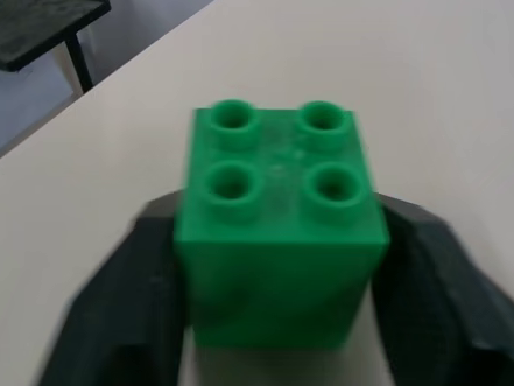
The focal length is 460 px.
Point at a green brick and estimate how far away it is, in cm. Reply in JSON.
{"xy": [283, 233], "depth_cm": 7.0}
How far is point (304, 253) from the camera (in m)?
0.07
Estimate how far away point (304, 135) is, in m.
0.08
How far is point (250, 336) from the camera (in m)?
0.09
